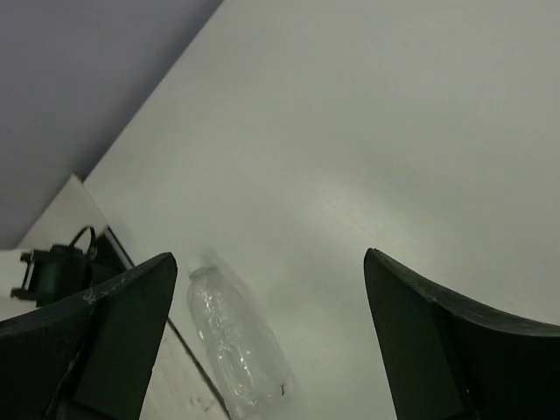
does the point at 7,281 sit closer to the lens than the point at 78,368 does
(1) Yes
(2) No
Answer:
2
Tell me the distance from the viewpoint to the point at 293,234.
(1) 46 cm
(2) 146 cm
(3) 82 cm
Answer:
1
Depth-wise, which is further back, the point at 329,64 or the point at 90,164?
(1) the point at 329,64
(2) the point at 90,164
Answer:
2
